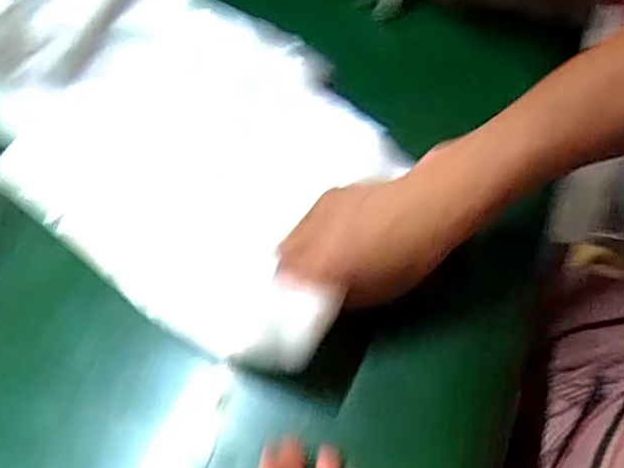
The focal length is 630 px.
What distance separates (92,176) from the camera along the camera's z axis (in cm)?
48.8

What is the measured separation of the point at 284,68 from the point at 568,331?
0.31 meters

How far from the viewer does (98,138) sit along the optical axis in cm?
50.8

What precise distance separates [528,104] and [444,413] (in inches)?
8.20

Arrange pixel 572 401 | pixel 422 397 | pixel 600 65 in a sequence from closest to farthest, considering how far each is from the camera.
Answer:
pixel 600 65 < pixel 422 397 < pixel 572 401

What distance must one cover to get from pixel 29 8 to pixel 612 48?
1.511 feet

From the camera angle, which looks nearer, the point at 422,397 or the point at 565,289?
the point at 422,397

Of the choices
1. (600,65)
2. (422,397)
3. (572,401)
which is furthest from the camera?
(572,401)

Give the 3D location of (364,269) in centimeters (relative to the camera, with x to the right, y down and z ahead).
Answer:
(3.1, 2.0, 36.6)

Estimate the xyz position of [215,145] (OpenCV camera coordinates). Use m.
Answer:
(-0.076, -0.071, 0.502)

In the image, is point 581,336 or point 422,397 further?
point 581,336

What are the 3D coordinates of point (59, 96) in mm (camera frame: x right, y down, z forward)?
(-208, -114, 521)

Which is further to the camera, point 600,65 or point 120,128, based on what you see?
point 120,128

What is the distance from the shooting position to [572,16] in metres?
0.52

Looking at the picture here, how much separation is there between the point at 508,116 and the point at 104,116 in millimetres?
328

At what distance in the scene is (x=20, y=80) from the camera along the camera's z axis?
1.728 feet

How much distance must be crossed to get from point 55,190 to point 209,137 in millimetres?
123

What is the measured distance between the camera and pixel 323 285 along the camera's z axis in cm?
36.7

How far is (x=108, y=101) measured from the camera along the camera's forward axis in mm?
528

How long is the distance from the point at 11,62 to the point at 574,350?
20.51 inches

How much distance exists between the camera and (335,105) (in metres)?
0.48

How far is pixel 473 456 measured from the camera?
42.2 cm

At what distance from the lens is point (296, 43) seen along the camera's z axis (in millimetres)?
506
